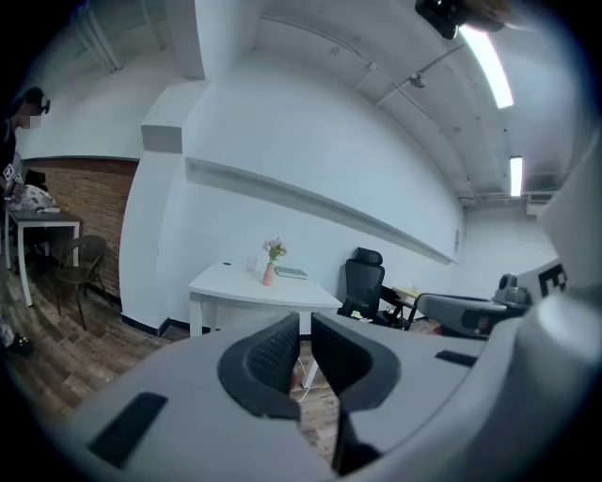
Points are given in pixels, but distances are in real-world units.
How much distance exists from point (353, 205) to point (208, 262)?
1398mm

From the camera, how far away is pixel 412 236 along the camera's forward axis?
167.1 cm

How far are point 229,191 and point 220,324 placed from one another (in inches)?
47.45

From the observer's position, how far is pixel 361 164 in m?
1.324

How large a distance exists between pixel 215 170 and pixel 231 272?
87.6 cm

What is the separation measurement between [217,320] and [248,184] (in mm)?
1265

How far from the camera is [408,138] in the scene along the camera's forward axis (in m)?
1.658

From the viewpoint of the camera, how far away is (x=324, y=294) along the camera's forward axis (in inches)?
34.82

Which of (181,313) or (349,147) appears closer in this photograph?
(181,313)

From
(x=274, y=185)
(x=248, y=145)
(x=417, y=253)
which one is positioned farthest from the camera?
(x=417, y=253)

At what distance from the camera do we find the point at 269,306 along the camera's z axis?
0.648 metres

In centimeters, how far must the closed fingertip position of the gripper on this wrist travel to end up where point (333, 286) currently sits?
143.8

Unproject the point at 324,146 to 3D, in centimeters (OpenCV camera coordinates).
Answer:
(19.9, -87.9, 117.4)

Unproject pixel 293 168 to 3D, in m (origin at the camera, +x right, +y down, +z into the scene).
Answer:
(-0.079, -0.598, 1.091)

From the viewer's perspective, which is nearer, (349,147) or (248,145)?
(248,145)

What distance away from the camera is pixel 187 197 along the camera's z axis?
97.5cm

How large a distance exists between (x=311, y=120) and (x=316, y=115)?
0.323ft

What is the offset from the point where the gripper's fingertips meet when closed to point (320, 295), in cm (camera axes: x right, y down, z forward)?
(10.2, 28.8, 74.1)

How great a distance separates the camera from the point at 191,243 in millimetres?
1005

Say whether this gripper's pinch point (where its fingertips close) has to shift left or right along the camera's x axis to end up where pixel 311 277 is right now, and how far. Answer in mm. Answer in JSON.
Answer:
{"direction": "right", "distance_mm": 82}

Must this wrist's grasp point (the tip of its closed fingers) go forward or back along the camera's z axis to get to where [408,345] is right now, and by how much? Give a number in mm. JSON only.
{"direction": "back", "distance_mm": 57}

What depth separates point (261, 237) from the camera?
119.6 centimetres

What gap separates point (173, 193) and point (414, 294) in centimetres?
290.2

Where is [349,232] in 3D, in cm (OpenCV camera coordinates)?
(50.1, -9.2, 147.7)

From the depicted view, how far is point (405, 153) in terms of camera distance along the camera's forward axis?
1.611 metres

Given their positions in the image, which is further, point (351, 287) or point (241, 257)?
point (351, 287)

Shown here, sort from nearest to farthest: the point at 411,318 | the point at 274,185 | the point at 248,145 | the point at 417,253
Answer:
1. the point at 248,145
2. the point at 274,185
3. the point at 411,318
4. the point at 417,253
